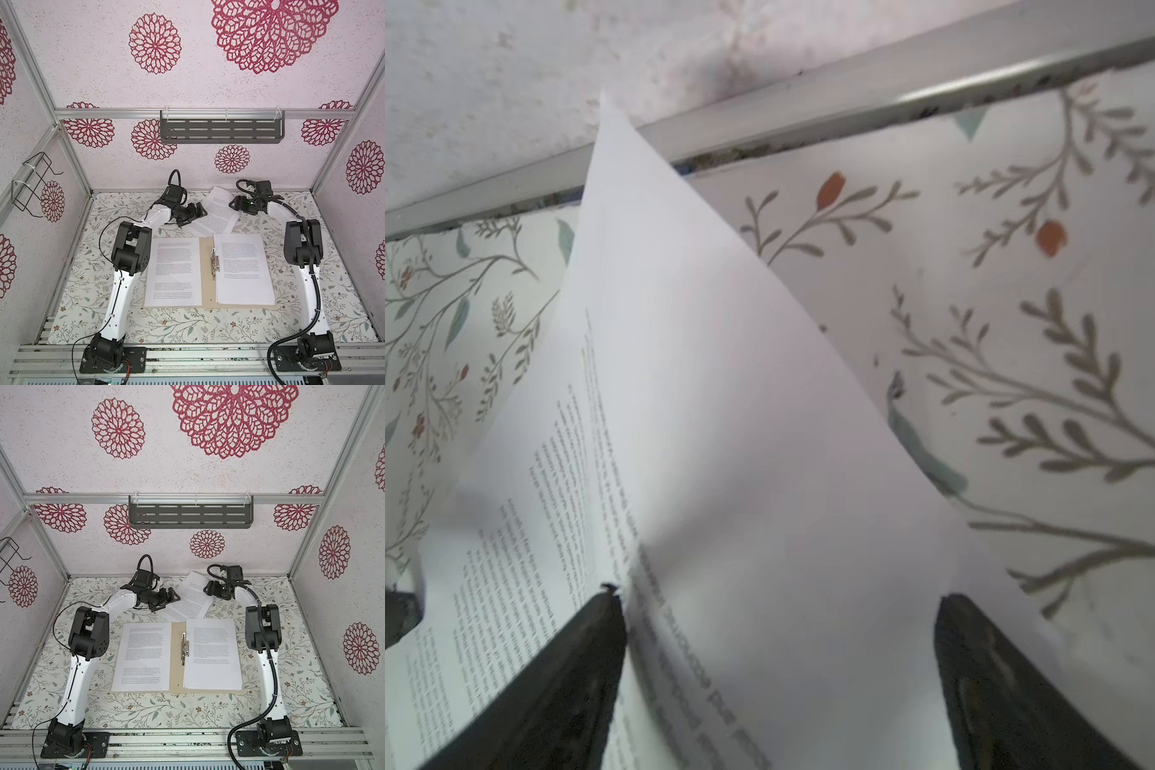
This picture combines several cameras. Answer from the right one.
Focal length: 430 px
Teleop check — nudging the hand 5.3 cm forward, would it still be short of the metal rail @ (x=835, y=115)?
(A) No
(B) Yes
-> (B) Yes
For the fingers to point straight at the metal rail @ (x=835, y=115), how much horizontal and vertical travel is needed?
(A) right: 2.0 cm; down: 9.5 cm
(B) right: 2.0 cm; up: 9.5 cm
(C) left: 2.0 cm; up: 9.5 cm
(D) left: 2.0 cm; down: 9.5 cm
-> (B) right: 2.0 cm; up: 9.5 cm
